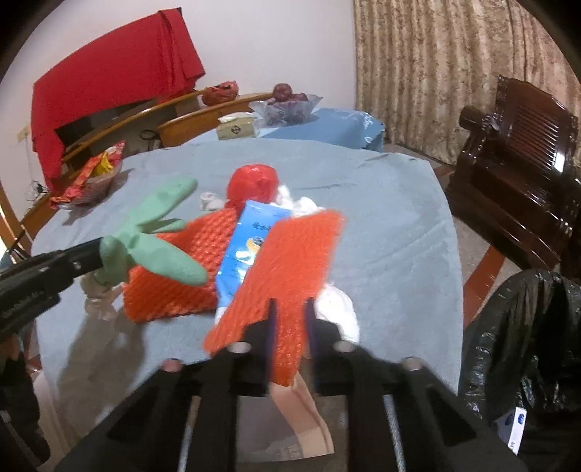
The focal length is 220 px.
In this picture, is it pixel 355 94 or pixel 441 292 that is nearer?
pixel 441 292

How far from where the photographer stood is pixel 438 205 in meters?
0.243

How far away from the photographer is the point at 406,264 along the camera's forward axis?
0.639 feet

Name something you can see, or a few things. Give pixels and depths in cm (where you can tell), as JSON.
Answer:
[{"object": "black bin bag", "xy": [516, 345]}, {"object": "glove", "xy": [153, 240], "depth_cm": 13.6}]

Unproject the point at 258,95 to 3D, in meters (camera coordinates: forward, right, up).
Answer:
(1.231, -0.215, 1.020)

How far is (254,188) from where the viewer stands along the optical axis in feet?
0.720

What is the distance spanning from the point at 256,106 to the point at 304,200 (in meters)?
0.628

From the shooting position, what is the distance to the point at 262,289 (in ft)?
0.434

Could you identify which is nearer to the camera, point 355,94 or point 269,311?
point 269,311

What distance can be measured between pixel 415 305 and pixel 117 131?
1841 millimetres

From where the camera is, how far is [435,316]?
0.140 meters

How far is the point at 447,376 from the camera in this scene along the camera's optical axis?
0.330 ft

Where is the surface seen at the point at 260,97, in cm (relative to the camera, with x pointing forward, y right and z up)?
(122.3, -19.8, 99.2)

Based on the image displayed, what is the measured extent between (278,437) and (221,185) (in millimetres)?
376

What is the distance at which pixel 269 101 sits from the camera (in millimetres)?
686

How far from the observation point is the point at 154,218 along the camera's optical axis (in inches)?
5.99

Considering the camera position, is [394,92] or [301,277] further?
[394,92]

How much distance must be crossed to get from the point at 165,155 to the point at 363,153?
0.614 m
